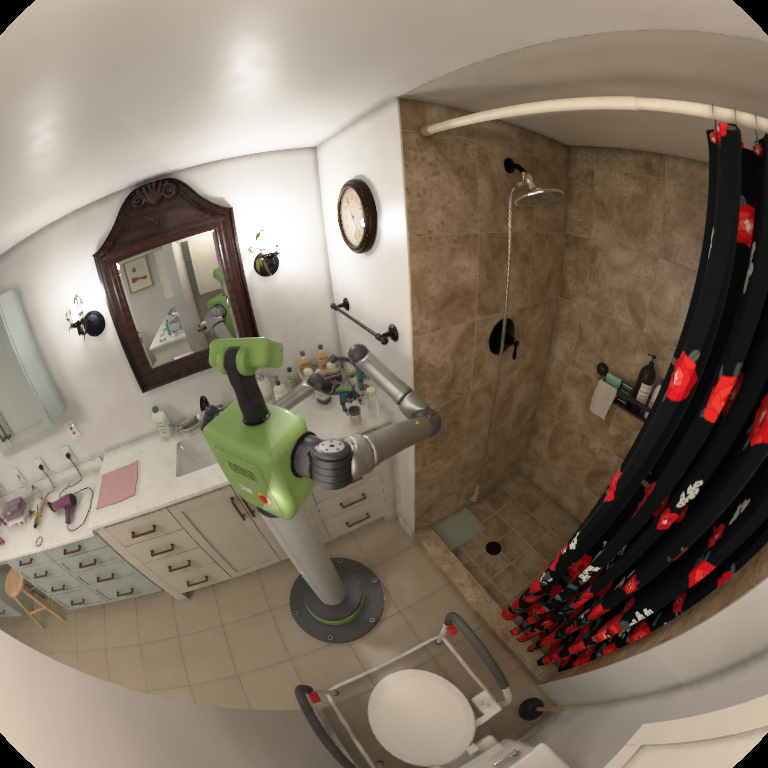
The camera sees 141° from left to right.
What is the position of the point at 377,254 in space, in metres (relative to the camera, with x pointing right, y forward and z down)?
(-0.024, 1.074, -0.472)

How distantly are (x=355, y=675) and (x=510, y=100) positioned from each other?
2.403 m

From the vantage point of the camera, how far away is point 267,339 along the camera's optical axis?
0.677 metres

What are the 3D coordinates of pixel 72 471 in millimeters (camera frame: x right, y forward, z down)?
(-1904, 1175, 535)

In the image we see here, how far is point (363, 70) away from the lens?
449mm

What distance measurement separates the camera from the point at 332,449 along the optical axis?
71.9 centimetres

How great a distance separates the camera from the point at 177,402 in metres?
1.444

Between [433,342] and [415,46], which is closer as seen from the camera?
[415,46]

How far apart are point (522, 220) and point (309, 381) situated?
1.105 m

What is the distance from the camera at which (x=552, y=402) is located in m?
1.693

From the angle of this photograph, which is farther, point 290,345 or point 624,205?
point 290,345

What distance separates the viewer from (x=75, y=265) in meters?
0.863

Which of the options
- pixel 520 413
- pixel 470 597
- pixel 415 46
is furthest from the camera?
pixel 520 413

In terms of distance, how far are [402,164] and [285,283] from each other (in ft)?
3.037

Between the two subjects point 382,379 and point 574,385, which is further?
point 574,385

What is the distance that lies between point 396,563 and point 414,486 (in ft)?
1.943

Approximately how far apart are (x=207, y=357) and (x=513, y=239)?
1524 mm

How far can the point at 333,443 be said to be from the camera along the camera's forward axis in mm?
746

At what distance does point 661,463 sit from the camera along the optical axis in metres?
0.495

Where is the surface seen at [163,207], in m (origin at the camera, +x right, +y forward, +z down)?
(-0.979, 0.989, -0.783)

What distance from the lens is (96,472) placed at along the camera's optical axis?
1.258m

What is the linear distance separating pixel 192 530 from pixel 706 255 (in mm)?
1925

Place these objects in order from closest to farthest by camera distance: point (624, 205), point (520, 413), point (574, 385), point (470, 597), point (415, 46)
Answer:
1. point (415, 46)
2. point (624, 205)
3. point (470, 597)
4. point (574, 385)
5. point (520, 413)
